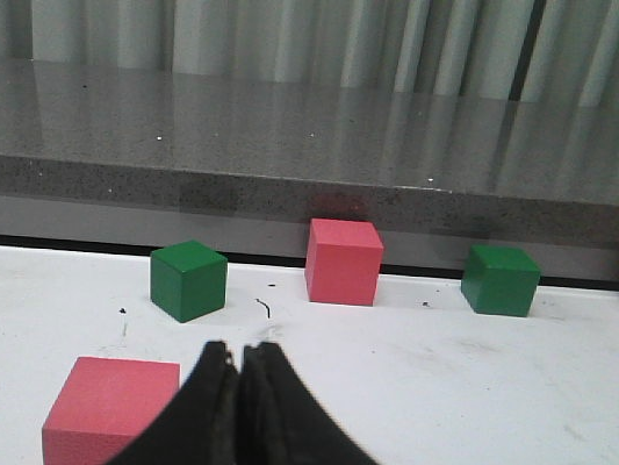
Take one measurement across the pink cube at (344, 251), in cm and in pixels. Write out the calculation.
Actual size ≈ 7.8 cm
Endpoints: (341, 302), (347, 221)
Apparent size = √((347 − 341)² + (302 − 221)²) = 81 px
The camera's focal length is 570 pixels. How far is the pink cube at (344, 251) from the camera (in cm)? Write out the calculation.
Depth = focal length × actual size ÷ apparent size = 570 × 7.8 ÷ 81 = 54.9 cm
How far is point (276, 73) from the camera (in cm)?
112.8
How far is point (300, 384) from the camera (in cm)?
10.2
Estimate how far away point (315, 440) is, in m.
0.081
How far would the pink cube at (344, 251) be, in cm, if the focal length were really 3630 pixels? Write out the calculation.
Depth = focal length × actual size ÷ apparent size = 3630 × 7.8 ÷ 81 = 349.6 cm
